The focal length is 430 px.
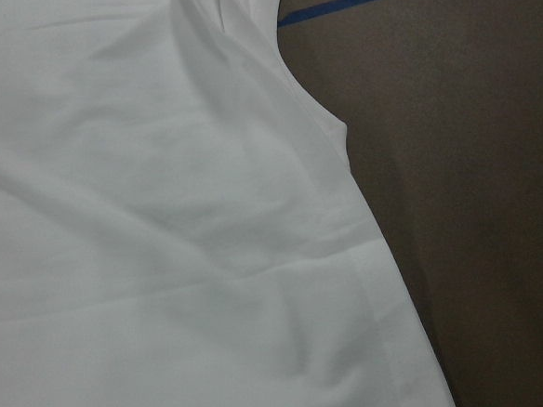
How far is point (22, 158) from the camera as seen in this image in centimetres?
30.1

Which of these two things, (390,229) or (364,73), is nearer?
(390,229)

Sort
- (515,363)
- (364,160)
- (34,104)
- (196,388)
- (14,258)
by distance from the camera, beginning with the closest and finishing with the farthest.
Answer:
1. (515,363)
2. (196,388)
3. (364,160)
4. (14,258)
5. (34,104)

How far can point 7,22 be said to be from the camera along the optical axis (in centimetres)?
36.4

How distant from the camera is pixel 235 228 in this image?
257mm

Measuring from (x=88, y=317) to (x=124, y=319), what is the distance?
2.3 cm

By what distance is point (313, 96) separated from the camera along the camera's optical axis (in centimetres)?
27.7

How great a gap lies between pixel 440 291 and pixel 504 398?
0.181ft

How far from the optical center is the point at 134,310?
0.830 ft

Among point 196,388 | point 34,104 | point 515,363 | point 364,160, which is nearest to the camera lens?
point 515,363

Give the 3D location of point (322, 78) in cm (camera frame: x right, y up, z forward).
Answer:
(3.3, 8.2, 28.0)

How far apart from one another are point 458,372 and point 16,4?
1.435ft

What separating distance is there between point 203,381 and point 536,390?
164mm

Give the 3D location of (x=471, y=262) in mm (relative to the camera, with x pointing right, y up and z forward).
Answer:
(104, -31, 224)

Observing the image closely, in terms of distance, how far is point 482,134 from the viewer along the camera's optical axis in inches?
9.60

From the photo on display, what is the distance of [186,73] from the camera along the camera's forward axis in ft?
0.98

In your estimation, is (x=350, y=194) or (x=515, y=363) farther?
(x=350, y=194)

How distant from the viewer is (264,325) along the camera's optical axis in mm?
235

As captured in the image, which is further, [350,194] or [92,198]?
[92,198]

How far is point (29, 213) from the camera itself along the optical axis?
0.29 metres

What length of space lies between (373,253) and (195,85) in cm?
16.4

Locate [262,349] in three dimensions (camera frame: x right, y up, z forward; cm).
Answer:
(-0.5, -7.8, 23.1)
